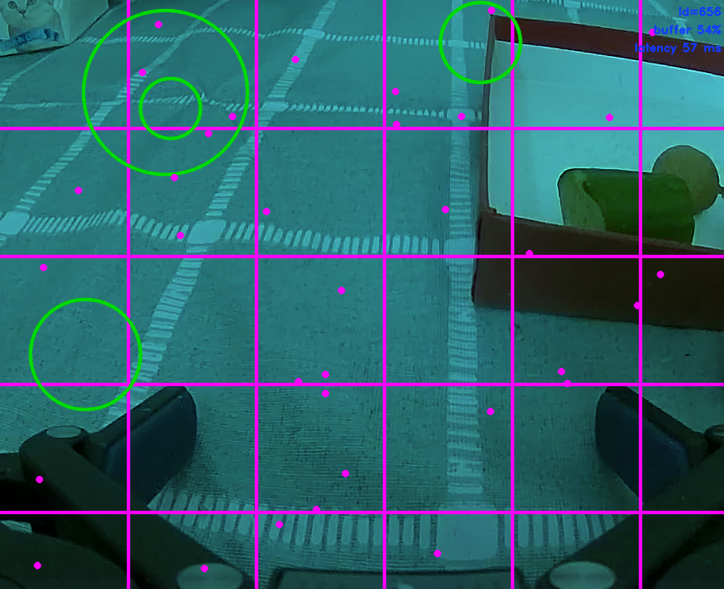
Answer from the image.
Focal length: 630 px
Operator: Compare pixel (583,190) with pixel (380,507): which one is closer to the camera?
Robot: pixel (380,507)
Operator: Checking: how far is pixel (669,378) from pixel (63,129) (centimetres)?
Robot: 28.8
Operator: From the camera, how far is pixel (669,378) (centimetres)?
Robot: 16.8
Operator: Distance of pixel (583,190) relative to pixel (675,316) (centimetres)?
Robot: 4.9
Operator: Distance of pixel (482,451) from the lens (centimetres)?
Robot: 15.3
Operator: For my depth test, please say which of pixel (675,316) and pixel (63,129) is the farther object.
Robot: pixel (63,129)
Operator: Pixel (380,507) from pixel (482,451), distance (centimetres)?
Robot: 3.0
